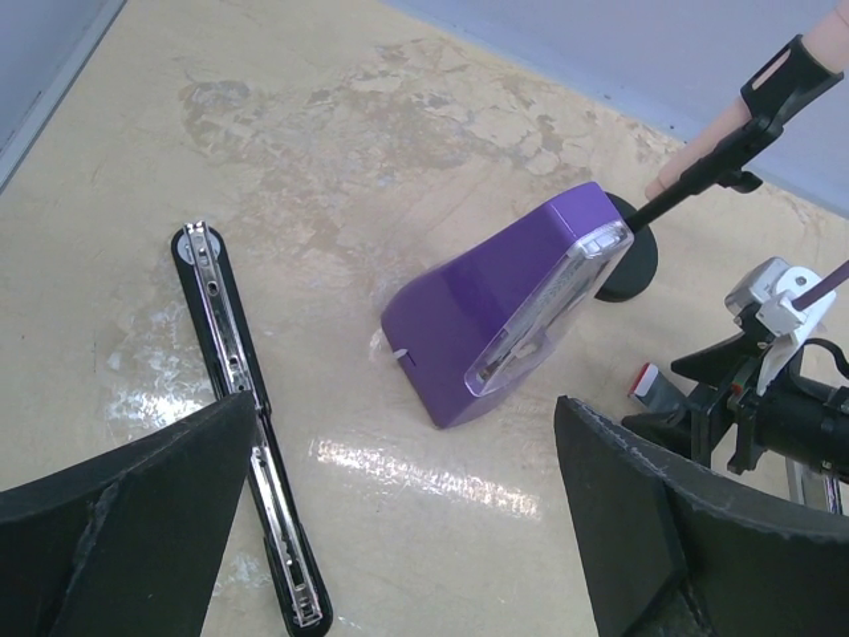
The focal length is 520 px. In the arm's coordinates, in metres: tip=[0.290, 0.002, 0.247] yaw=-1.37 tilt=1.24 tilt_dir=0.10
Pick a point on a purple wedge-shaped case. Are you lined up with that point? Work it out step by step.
Purple wedge-shaped case: pixel (470, 325)
Where the gripper would land, going straight down: (315, 478)
Error right in the picture ≈ 0.073 m
Error up in the picture ≈ 0.082 m
Picture right, in the arm's axes = (cos(yaw), sin(yaw)) = (cos(-1.37), sin(-1.37)) = (0.199, -0.980)
Picture up, in the arm's axes = (-sin(yaw), cos(yaw)) = (0.980, 0.199)
Move = error right × picture right + error up × picture up = 0.073 × (0.199, -0.980) + 0.082 × (0.980, 0.199) = (0.095, -0.055) m
Target = tip + move = (0.290, 0.002) + (0.095, -0.055) = (0.385, -0.053) m
Length of the move = √(0.095² + (-0.055)²) = 0.110 m
Lined up (within 0.02 m)? 0.110 ≥ 0.02, so no
